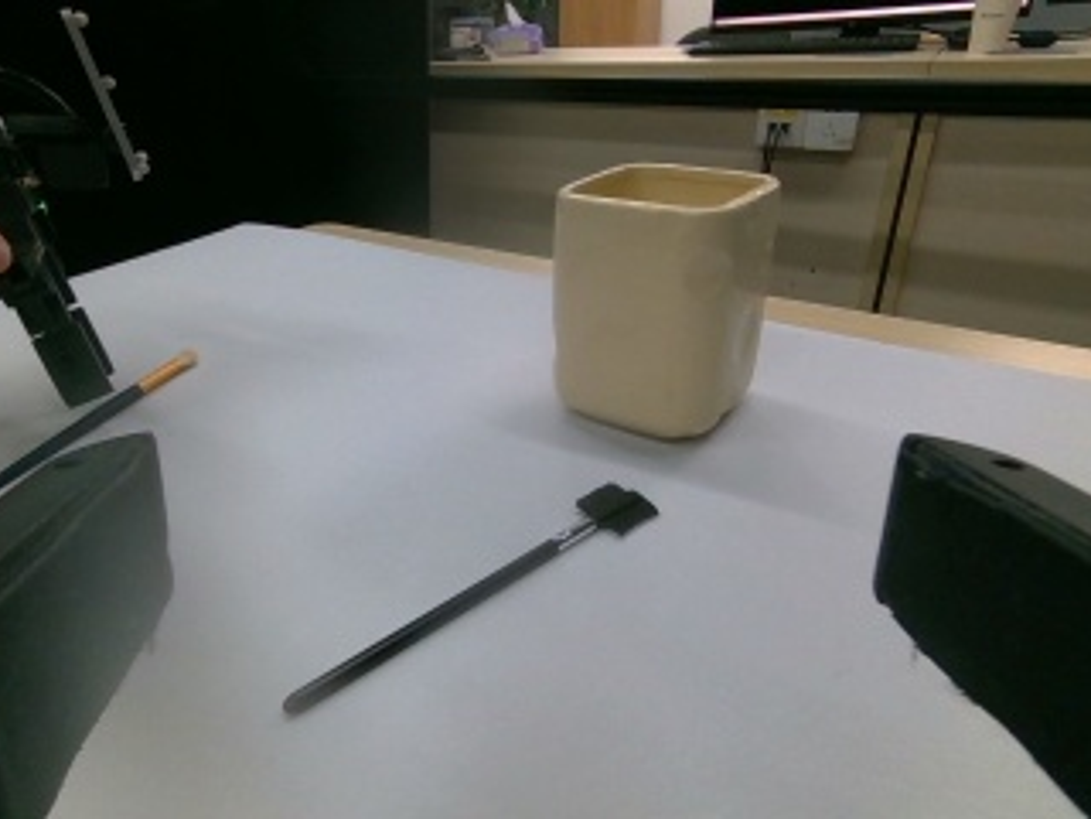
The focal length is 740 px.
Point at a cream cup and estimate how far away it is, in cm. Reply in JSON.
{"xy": [663, 298], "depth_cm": 31.1}
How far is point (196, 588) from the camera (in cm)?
27.5
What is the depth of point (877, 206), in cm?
137.3
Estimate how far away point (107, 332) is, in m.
0.51
